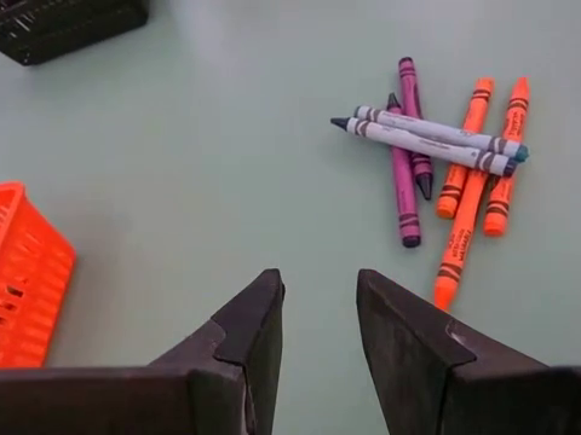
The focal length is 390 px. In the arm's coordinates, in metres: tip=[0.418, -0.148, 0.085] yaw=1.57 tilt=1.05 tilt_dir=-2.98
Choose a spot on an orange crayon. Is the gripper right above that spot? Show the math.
Orange crayon: at (450, 195)
Going straight down, the gripper lands at: (354, 368)
Offset right in the image ≈ 0.054 m
Offset up in the image ≈ 0.066 m
Image right, in the arm's axes = (cos(yaw), sin(yaw)) = (cos(1.57), sin(1.57)) = (0.001, 1.000)
Image up, in the arm's axes = (-sin(yaw), cos(yaw)) = (-1.000, 0.001)
Move = offset right × image right + offset up × image up = 0.054 × (0.001, 1.000) + 0.066 × (-1.000, 0.001) = (-0.066, 0.054) m
New position = tip + move = (0.418, -0.148) + (-0.066, 0.054) = (0.352, -0.094) m
Length of the move = √((-0.066)² + 0.054²) = 0.085 m
Lined up (within 0.02 m)? 0.085 ≥ 0.02, so no
